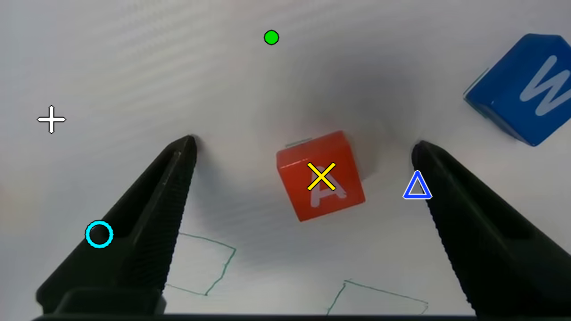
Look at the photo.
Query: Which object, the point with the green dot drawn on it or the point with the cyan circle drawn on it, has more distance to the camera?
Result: point with the green dot drawn on it
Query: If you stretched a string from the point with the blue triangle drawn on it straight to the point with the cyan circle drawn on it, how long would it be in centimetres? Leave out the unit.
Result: 12.8
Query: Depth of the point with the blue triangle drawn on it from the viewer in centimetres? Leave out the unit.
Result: 13.5
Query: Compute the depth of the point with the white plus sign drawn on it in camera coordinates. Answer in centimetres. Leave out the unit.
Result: 11.7
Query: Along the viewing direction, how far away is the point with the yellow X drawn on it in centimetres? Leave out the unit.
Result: 11.4
